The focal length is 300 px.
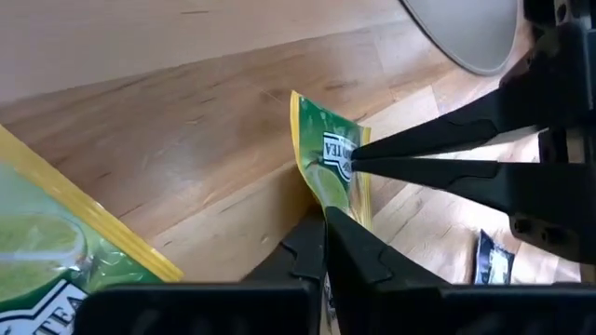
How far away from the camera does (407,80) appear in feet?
0.564

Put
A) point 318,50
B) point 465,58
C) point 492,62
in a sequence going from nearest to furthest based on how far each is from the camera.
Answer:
point 318,50 < point 465,58 < point 492,62

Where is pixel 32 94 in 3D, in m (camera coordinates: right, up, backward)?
(-0.062, 0.018, -0.069)

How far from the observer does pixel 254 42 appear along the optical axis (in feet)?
0.360

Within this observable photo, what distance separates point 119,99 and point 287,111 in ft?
0.184

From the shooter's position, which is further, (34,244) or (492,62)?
(492,62)

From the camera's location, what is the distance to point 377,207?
0.473 ft

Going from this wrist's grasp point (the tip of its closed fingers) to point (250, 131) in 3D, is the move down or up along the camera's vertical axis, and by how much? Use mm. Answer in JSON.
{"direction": "up", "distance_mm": 32}

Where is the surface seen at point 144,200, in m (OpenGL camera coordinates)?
(-0.042, -0.008, -0.082)

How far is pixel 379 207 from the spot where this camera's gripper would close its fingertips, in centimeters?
4.5

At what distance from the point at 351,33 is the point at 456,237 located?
0.140m

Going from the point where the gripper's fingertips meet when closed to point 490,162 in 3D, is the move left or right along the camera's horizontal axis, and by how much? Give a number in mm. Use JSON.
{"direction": "right", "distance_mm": 56}

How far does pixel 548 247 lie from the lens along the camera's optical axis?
108 millimetres

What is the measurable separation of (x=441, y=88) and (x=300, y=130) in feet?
0.447

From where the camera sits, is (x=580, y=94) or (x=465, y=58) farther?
(x=465, y=58)

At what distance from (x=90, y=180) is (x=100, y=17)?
0.044 m

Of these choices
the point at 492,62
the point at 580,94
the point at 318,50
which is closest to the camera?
the point at 580,94

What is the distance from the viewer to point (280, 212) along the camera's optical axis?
10.9 centimetres

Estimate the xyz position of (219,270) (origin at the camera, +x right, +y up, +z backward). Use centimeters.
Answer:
(-2.5, -3.1, -9.3)

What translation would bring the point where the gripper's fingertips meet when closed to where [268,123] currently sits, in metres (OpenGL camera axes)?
(-0.022, 0.036, 0.000)

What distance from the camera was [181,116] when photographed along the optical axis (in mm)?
91

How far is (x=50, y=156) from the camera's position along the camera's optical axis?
70 millimetres

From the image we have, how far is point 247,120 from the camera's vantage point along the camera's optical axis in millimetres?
105

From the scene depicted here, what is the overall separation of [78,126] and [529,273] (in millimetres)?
339

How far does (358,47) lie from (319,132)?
2.37 inches

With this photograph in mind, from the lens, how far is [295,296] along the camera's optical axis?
34 mm
